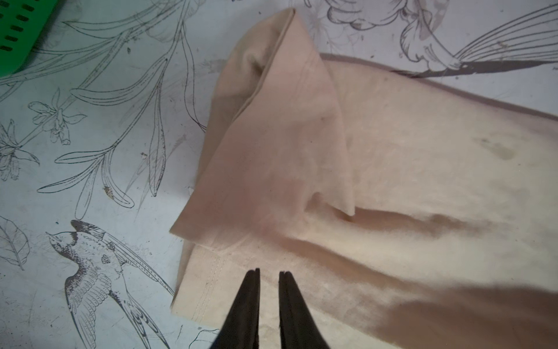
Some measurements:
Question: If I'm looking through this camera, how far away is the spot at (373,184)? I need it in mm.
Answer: Around 133 mm.

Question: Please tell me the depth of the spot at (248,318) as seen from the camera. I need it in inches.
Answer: 2.6 in.

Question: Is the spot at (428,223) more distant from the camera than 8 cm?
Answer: Yes

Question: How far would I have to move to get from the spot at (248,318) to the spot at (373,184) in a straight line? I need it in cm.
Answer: Approximately 11.0 cm.

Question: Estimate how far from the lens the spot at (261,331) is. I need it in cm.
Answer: Estimated at 15.9 cm.

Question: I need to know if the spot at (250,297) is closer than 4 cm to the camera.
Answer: No

